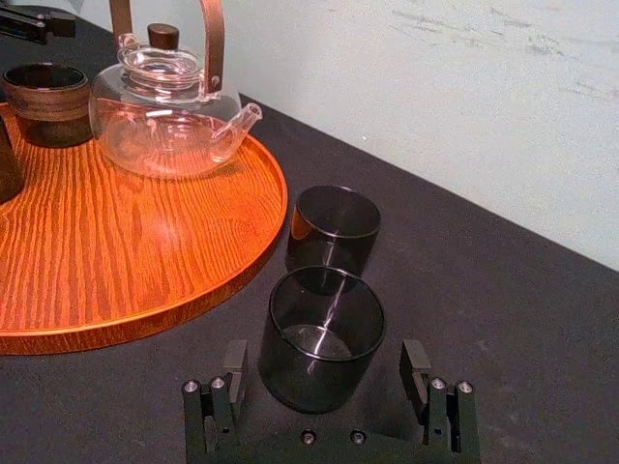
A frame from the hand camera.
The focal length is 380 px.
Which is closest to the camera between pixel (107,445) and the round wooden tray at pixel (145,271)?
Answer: Pixel (107,445) is in front.
